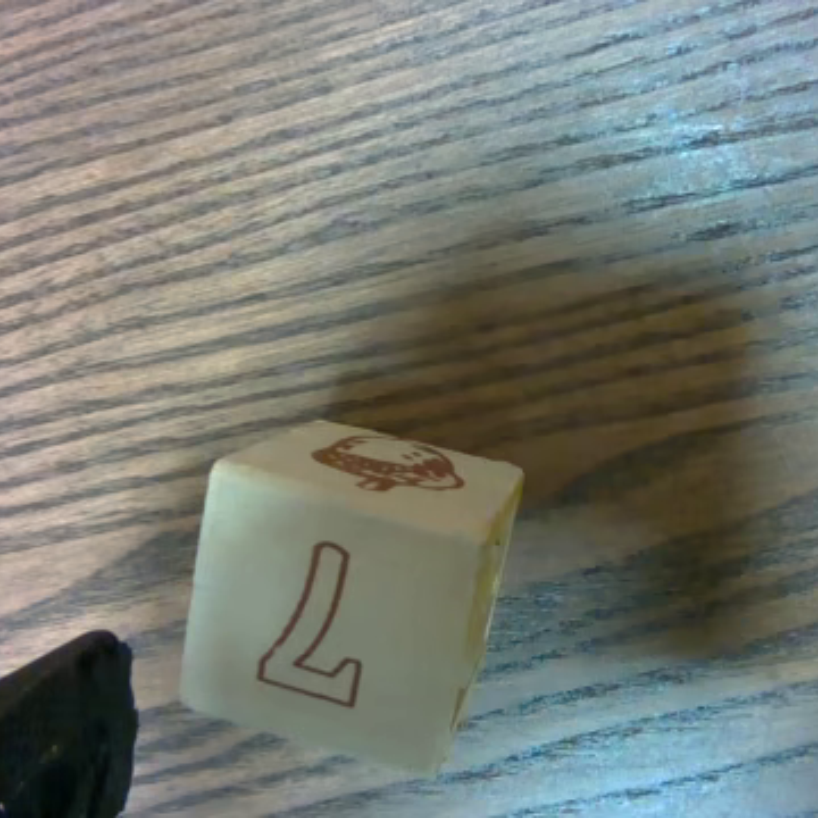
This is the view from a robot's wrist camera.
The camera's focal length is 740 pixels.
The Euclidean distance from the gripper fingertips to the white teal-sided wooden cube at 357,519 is 3 cm.
